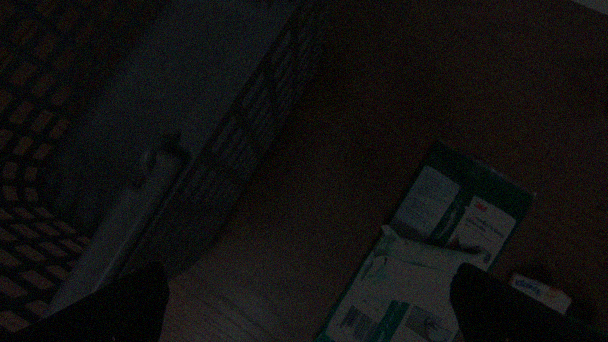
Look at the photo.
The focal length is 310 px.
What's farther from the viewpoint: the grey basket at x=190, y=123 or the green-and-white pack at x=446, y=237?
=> the green-and-white pack
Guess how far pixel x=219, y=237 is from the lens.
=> 392 millimetres
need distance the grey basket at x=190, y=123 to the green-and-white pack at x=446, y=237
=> 339 millimetres
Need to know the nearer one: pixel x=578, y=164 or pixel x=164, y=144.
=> pixel x=164, y=144
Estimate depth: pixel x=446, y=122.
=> 417 millimetres
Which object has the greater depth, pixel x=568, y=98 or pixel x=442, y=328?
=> pixel x=568, y=98
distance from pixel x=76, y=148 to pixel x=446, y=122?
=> 492 millimetres
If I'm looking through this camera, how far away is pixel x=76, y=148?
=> 398 millimetres
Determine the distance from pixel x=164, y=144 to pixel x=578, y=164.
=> 497 millimetres
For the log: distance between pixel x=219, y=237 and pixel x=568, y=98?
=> 508 millimetres
